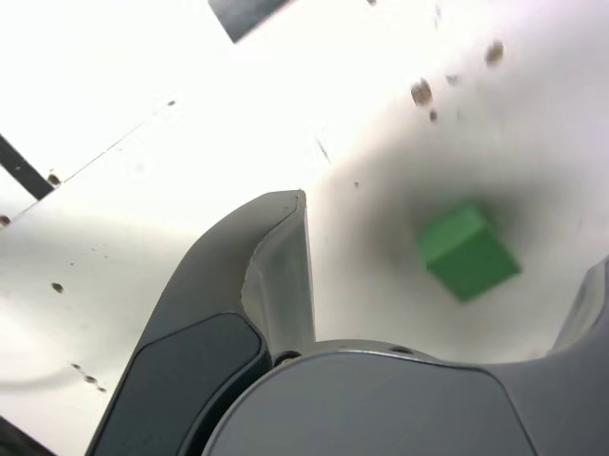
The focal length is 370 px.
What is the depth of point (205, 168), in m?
0.244
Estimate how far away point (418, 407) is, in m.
0.053
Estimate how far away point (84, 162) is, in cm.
25.2
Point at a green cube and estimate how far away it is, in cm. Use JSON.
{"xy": [466, 251], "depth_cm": 21.2}
